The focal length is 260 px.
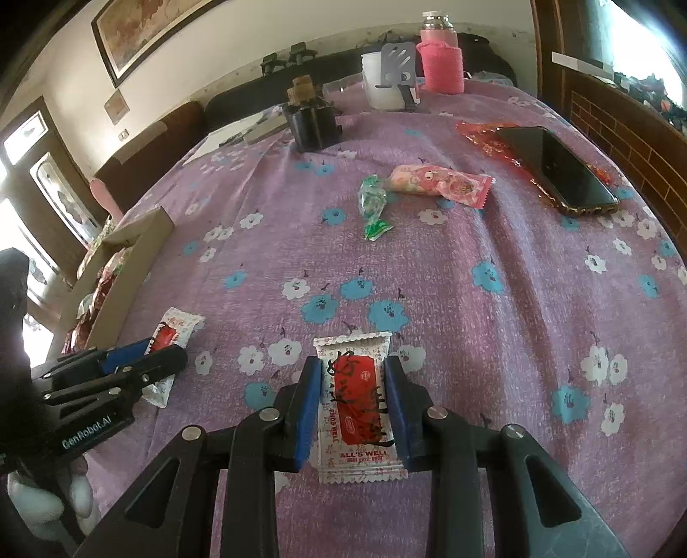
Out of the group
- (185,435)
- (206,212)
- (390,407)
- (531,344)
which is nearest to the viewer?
(185,435)

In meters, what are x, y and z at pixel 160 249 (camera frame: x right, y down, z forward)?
(-0.241, -0.058, 0.269)

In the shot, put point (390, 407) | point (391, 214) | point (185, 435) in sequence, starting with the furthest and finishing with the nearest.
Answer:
point (391, 214)
point (390, 407)
point (185, 435)

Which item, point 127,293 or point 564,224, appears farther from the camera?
point 127,293

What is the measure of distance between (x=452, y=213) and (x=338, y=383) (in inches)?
5.69

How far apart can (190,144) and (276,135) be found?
4.768 feet

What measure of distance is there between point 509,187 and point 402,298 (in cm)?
14.7

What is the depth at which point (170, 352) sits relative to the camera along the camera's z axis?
137 mm

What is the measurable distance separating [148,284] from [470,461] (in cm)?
32.0

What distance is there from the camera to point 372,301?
154 millimetres

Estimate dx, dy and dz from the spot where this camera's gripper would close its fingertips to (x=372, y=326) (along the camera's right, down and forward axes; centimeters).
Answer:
(1.1, -1.9, 1.6)

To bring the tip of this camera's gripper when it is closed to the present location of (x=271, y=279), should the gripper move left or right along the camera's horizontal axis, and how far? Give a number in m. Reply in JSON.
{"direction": "left", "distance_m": 0.058}

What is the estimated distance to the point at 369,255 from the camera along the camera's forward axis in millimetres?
176

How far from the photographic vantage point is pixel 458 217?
175 mm

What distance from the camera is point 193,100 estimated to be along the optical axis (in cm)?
130.0

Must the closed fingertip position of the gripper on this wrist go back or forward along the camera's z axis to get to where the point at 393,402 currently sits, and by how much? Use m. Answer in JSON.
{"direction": "back", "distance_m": 0.038}

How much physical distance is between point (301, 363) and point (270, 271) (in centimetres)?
8.1

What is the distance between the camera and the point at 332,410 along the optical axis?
113mm

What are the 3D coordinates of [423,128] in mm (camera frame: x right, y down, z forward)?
(87, -198, 262)

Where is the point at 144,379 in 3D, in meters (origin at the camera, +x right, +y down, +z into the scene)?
(-0.124, 0.050, 0.117)

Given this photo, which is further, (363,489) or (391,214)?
(391,214)

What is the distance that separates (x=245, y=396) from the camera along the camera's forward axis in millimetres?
137

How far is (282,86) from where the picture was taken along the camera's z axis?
1118mm

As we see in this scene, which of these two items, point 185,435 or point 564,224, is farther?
point 564,224

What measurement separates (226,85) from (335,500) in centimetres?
209.2

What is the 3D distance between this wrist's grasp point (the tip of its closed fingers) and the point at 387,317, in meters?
0.036

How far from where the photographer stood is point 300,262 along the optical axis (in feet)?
0.616
